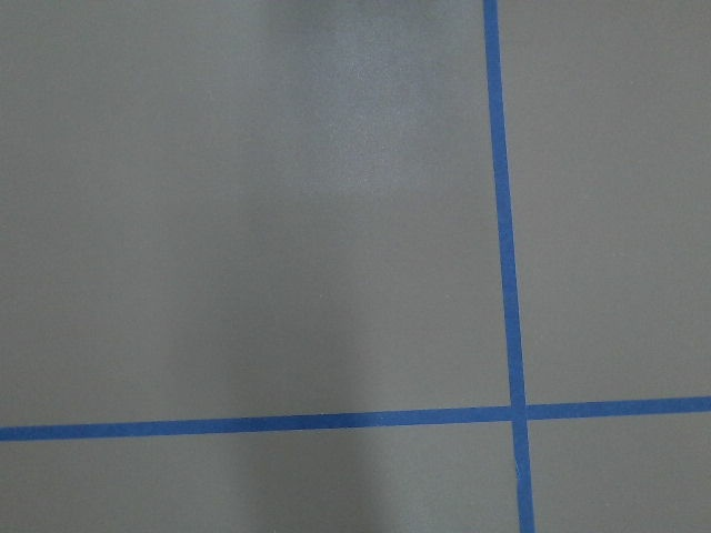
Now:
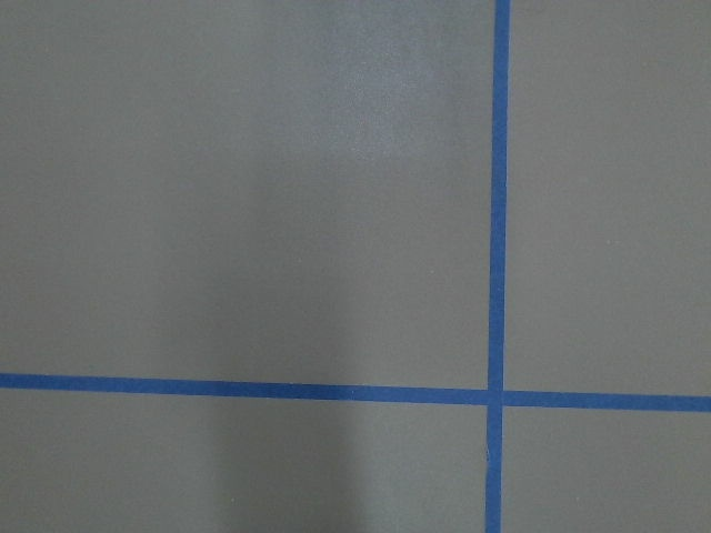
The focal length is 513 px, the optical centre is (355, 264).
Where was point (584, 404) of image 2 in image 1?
[606, 412]
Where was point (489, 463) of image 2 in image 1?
[519, 477]
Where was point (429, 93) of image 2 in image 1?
[430, 127]
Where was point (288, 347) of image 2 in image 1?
[315, 379]
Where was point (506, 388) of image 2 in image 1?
[528, 402]
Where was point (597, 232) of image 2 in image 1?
[601, 246]
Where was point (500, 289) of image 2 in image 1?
[514, 307]
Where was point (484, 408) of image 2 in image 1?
[509, 423]
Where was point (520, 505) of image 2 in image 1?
[552, 516]
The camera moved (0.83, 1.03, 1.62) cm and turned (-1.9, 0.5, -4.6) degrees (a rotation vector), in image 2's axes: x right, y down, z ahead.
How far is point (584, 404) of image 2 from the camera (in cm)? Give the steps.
In image 1: (606, 412)
Lens distortion: small
Without the rotation = (606, 412) rotated by (1.9, -0.5, 4.6) degrees = (586, 412)
Shift in y = 412 - 404 = 8 px, too small to triangulate
Estimated depth ~ 33.4 cm
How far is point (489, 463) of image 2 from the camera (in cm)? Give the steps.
In image 1: (519, 477)
Lens distortion: small
Without the rotation = (519, 477) rotated by (1.9, -0.5, 4.6) degrees = (495, 469)
Shift in x = 495 - 489 = 6 px, too small to triangulate
Estimated depth ~ 33.5 cm
